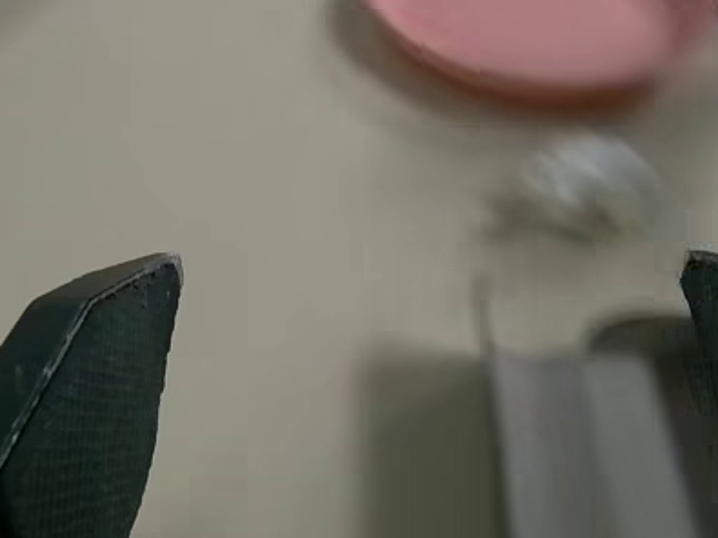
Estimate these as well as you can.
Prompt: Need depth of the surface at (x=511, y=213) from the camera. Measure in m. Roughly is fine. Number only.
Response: 0.30

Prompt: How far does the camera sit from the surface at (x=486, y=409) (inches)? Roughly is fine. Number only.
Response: 10

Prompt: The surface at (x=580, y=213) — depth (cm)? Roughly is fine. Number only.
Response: 28

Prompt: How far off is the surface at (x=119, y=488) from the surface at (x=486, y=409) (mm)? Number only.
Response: 178

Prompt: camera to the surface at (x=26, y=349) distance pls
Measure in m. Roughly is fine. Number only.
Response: 0.07

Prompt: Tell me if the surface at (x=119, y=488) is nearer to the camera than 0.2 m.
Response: Yes

